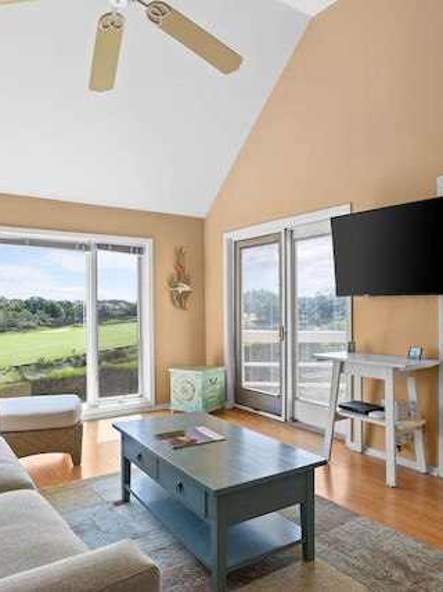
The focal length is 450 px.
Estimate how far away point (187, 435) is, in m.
2.57
